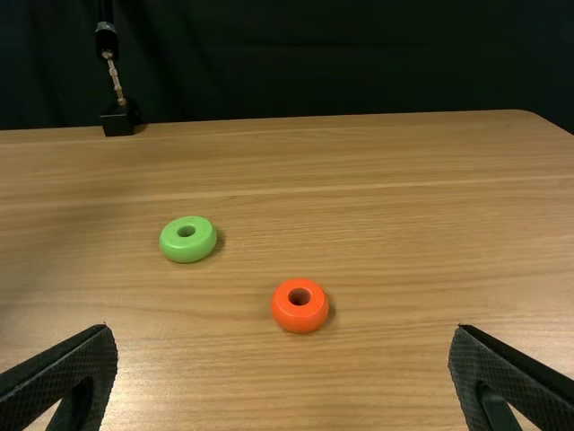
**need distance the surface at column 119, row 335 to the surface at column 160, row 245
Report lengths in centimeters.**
~8.7 centimeters.

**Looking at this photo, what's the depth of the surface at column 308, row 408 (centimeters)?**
~21.6 centimeters.

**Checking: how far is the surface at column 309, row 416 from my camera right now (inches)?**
~8.4 inches.

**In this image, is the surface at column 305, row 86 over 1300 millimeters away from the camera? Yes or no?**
No.

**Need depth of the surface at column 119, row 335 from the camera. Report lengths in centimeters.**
~26.2 centimeters.

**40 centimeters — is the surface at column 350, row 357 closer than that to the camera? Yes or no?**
Yes.

